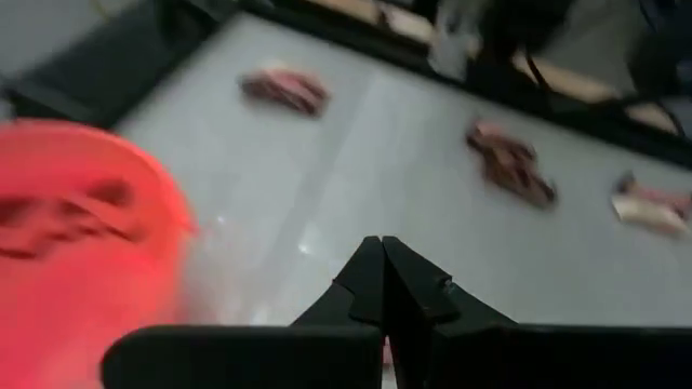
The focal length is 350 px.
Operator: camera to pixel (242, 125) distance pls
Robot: 401 millimetres
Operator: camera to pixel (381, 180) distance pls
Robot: 396 millimetres
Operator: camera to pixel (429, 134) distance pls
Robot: 455 millimetres
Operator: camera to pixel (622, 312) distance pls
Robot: 365 millimetres
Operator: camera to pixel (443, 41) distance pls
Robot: 515 millimetres
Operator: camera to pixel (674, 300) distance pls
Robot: 389 millimetres
